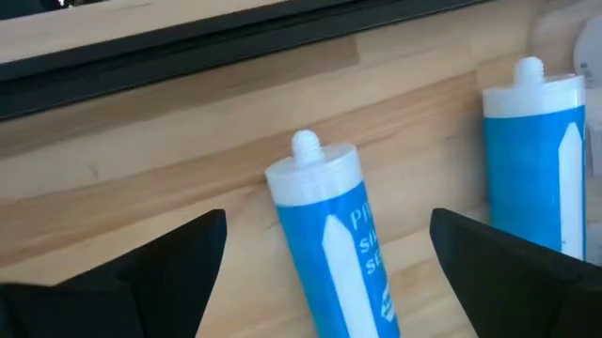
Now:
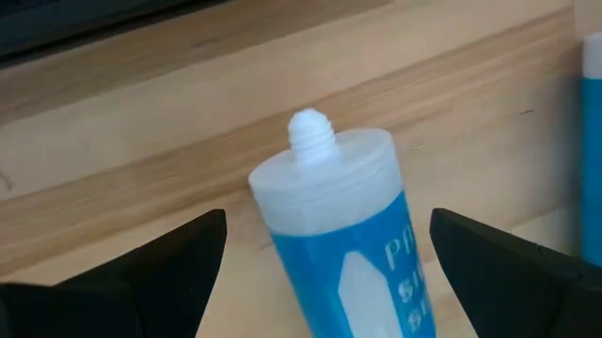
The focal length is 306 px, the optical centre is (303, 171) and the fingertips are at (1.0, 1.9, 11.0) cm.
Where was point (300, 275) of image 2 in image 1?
[296, 234]
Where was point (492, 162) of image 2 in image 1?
[427, 172]
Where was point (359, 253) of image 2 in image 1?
[335, 217]
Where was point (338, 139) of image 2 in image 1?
[322, 148]
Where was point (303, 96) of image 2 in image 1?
[295, 122]
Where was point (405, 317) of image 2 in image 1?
[364, 263]
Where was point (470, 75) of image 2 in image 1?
[410, 112]
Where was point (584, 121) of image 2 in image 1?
[485, 145]
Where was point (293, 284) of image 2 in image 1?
[288, 242]
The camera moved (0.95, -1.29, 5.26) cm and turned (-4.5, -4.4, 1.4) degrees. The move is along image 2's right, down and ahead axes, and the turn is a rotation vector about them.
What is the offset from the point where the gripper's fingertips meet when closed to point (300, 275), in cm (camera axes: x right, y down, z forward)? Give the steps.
In image 1: (296, 234)
Lens distortion: small
Without the rotation = (296, 234) rotated by (4.5, 4.4, -1.4) degrees = (321, 209)
Parallax in y = 209 - 275 = -66 px
Pixels from centre = 209 - 171 = 38 px
Depth = (focal length * move down - pixels from centre * move ahead) / parallax = (306 * (-1.29) - 38 * 5.26) / (-66) = (-394.74 - 199.88) / (-66) = -594.62 / (-66) = 9.0 cm
Right of the camera = (x - centre x) * depth / focal length = (300 - 303) * 9.0 / 306 = -0.1 cm
Down from the camera = (y - centre y) * depth / focal length = (275 - 171) * 9.0 / 306 = 3.1 cm
From the fingertips = (right, down, depth) - fingertips = (-0.1, 3.1, 9.0) - (1.0, 1.9, 11.0) = (-1.1, 1.2, -2.0) cm
If I closed now, would that point be between the fingertips? yes
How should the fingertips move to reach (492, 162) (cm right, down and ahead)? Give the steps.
In image 1: (427, 172)
Lens distortion: small
Without the rotation = (427, 172) rotated by (4.5, 4.4, -1.4) degrees = (455, 144)
Parallax in x = 455 - 492 = -37 px
Pixels from centre = 455 - 303 = 152 px
Depth = (focal length * move right - pixels from centre * move ahead) / parallax = (306 * 0.95 - 152 * 5.26) / (-37) = (290.7 - 799.52) / (-37) = -508.82 / (-37) = 13.8 cm
Right of the camera = (x - centre x) * depth / focal length = (492 - 303) * 13.8 / 306 = 8.5 cm
Down from the camera = (y - centre y) * depth / focal length = (162 - 171) * 13.8 / 306 = -0.4 cm
From the fingertips = (right, down, depth) - fingertips = (8.5, -0.4, 13.8) - (1.0, 1.9, 11.0) = (7.5, -2.3, 2.8) cm
If I closed now, would that point be between the fingertips? no
